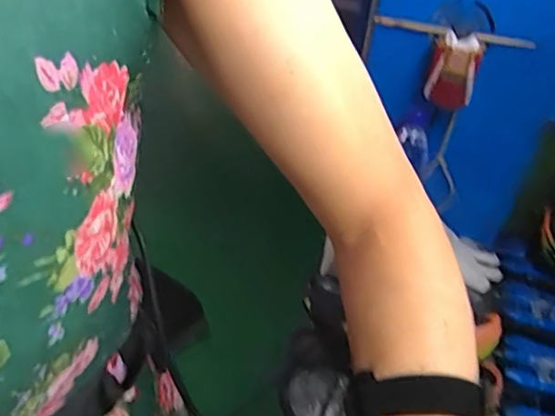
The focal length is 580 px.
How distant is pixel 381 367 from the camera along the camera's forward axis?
0.293 metres

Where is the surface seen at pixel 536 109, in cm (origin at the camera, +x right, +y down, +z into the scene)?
(38.8, -14.6, 84.9)

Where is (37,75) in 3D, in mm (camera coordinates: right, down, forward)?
(-69, -38, 177)

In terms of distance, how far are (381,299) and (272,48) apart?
14.0 centimetres

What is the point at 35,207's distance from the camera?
18.7 cm

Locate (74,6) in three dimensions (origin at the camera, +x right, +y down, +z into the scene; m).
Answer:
(-0.061, -0.061, 0.187)

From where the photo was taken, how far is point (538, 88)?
84.1 centimetres

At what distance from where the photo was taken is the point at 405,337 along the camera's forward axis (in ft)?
0.950

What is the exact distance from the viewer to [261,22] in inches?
9.87

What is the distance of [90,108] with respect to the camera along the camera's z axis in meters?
0.200

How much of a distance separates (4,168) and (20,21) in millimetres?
41

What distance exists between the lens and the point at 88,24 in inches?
7.66

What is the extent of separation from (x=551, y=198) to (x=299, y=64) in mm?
816

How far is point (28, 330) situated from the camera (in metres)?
0.203

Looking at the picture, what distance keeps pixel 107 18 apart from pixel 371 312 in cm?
19.4

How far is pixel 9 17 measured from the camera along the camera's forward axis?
0.167m
